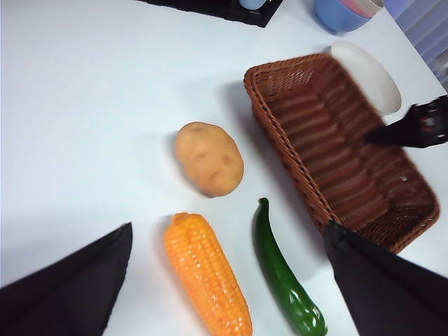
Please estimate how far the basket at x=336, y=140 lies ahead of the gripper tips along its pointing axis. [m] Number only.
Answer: 0.38
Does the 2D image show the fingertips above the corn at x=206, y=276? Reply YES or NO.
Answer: YES.
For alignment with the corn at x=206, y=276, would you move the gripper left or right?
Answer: left
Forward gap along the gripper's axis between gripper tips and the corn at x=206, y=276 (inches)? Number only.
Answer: 5
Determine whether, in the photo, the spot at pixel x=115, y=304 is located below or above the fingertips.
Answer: Below.
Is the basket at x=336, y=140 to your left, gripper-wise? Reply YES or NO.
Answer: NO.
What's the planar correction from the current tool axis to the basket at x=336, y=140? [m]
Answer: right by 0.17, down by 0.06
